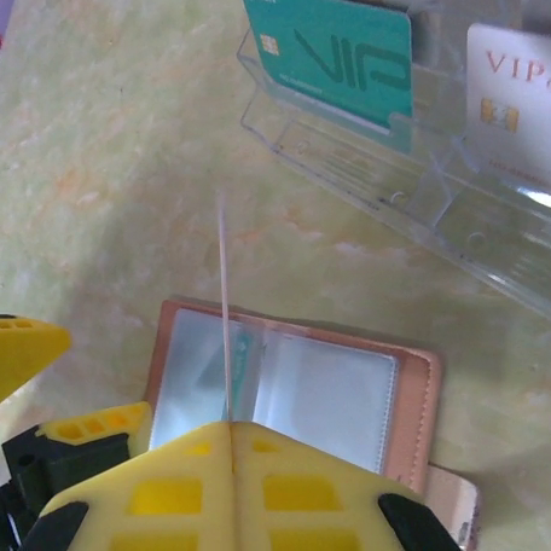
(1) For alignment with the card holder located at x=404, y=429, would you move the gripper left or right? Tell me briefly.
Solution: Should be right.
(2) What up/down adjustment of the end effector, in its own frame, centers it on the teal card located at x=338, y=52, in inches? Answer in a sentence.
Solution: Move 2.7 inches up.
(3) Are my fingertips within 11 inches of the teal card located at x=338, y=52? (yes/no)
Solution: Yes.
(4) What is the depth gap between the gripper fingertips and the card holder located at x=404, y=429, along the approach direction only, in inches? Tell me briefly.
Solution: Around 2.7 inches forward.
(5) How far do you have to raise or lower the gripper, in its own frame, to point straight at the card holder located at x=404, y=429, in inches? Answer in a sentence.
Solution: Move the gripper 2.5 inches down.
